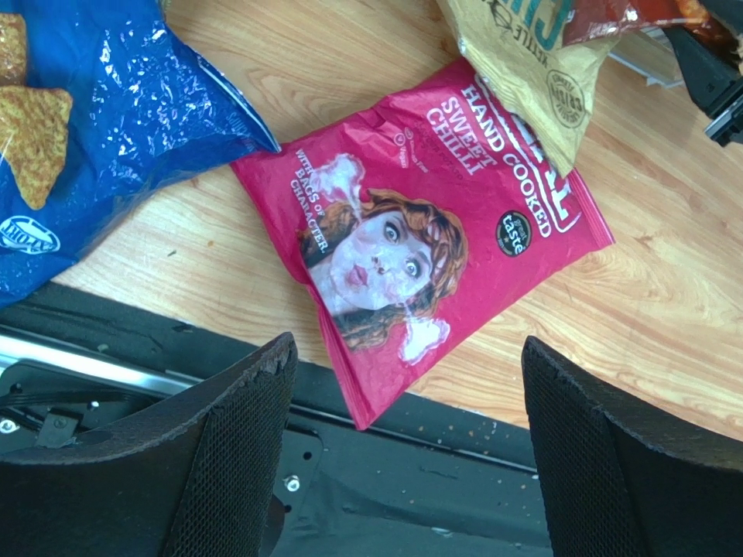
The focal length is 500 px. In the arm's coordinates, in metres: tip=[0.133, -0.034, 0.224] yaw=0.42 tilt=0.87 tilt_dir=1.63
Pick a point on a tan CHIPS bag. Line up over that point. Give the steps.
Tan CHIPS bag: pixel (539, 74)
Where the gripper would land: (289, 285)
Offset right in the picture: about 0.172 m
Offset up in the picture: about 0.154 m
Picture right, in the arm's axes = (cos(yaw), sin(yaw)) = (cos(0.42), sin(0.42)) = (0.913, 0.408)
Picture up, in the arm's axes = (-sin(yaw), cos(yaw)) = (-0.408, 0.913)
Move = offset right * picture right + offset up * picture up = 0.172 * (0.913, 0.408) + 0.154 * (-0.408, 0.913) = (0.094, 0.211) m
Target = tip + move = (0.133, -0.034) + (0.094, 0.211) = (0.227, 0.177) m
Distance to move = sqrt(0.094^2 + 0.211^2) = 0.231 m
Lined up already (within 0.02 m)? 0.231 >= 0.02, so no
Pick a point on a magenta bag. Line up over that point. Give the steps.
Magenta bag: pixel (422, 215)
Where the gripper would land: (289, 285)
Offset right in the picture: about 0.080 m
Offset up in the picture: about 0.050 m
Picture right, in the arm's axes = (cos(yaw), sin(yaw)) = (cos(0.42), sin(0.42)) = (0.913, 0.408)
Picture up, in the arm's axes = (-sin(yaw), cos(yaw)) = (-0.408, 0.913)
Move = offset right * picture right + offset up * picture up = 0.080 * (0.913, 0.408) + 0.050 * (-0.408, 0.913) = (0.053, 0.078) m
Target = tip + move = (0.133, -0.034) + (0.053, 0.078) = (0.186, 0.044) m
Distance to move = sqrt(0.053^2 + 0.078^2) = 0.094 m
Lined up already (within 0.02 m)? 0.094 >= 0.02, so no
